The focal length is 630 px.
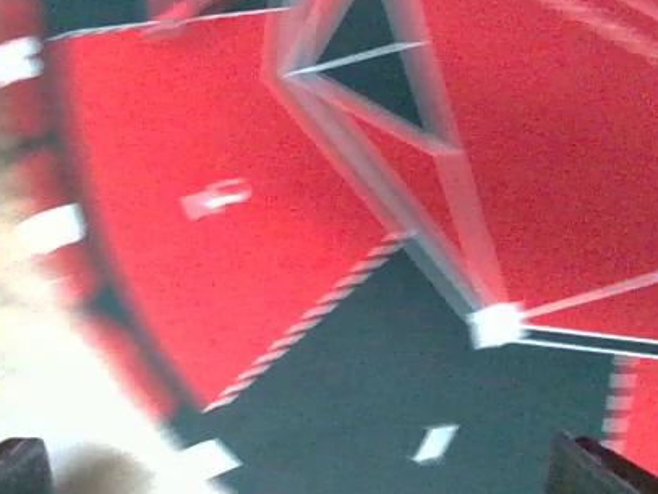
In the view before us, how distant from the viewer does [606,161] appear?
0.224 meters

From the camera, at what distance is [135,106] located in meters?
0.213

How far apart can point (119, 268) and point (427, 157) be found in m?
0.112

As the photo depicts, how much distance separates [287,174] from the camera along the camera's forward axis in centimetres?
21.6

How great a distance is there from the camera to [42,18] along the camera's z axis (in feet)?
0.696

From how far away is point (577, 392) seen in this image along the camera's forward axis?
0.220 m

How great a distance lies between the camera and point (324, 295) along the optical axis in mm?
215

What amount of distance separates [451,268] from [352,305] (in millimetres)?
36

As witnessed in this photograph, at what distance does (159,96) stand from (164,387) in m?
0.099

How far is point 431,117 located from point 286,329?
0.088 metres

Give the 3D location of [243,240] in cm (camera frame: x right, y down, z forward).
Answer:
(-2.9, -0.2, 21.4)

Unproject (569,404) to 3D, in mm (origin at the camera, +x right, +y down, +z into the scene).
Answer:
(81, 53, 219)

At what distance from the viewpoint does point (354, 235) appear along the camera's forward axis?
216 mm

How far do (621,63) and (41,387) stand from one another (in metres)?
0.230

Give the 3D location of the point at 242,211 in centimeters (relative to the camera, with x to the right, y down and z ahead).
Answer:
(-3.0, -1.2, 21.4)

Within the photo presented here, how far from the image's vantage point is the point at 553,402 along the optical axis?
0.219 metres

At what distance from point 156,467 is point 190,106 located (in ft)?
0.407

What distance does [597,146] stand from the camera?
224mm
